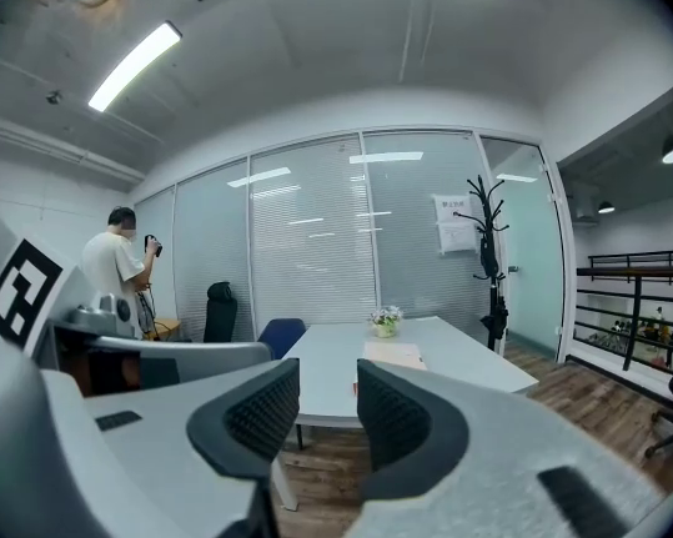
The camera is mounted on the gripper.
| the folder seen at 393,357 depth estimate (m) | 0.68 |
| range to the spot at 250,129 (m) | 1.61 |
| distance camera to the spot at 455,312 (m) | 1.36 |
